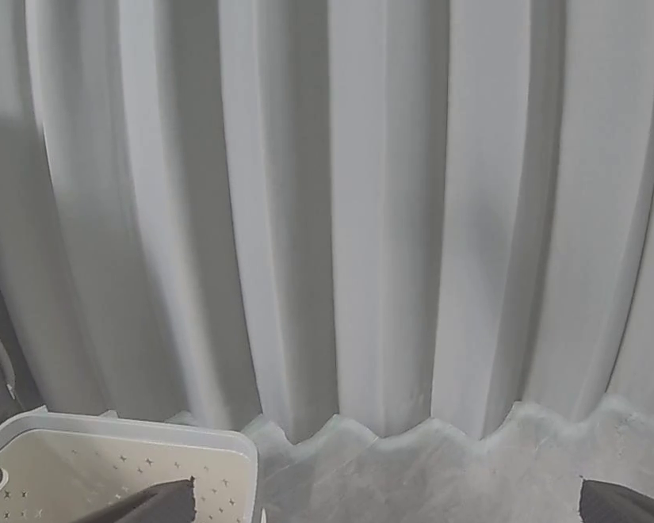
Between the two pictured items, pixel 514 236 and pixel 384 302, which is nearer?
pixel 514 236

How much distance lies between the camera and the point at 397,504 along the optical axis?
0.703 metres

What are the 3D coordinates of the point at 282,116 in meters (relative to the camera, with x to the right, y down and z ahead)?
(-0.073, -0.230, 0.646)

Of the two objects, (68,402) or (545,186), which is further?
(68,402)

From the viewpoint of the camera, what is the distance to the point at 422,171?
680 millimetres

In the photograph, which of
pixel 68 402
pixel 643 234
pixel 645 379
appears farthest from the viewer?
pixel 68 402

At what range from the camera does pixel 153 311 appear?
34.19 inches

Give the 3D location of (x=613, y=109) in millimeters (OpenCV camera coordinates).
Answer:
(495, -275, 601)

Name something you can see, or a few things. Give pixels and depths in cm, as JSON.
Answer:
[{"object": "basket", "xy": [92, 463], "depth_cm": 49.3}]

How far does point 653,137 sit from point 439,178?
16.03 inches

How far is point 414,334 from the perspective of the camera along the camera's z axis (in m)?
0.782

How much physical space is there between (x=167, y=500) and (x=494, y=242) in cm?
67.9

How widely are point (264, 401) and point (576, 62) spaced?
936 millimetres

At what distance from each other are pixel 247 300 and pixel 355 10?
22.09 inches

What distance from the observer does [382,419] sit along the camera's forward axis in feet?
2.749

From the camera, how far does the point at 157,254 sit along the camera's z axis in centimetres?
79.7

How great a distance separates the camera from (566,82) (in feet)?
2.113

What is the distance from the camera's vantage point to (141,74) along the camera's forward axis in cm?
65.8
